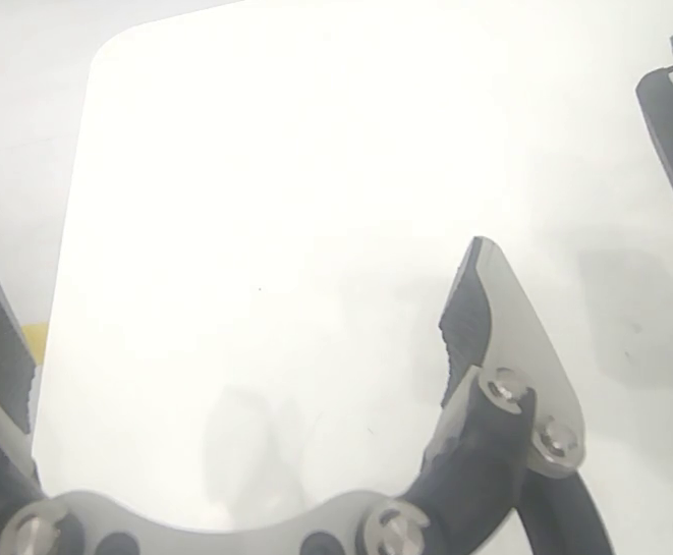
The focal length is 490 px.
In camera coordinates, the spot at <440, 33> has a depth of 380 millimeters.
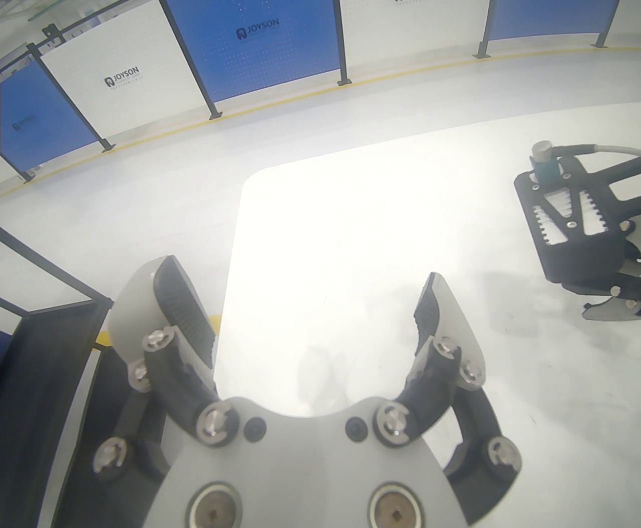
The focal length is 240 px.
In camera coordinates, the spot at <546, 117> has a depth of 387 millimeters.
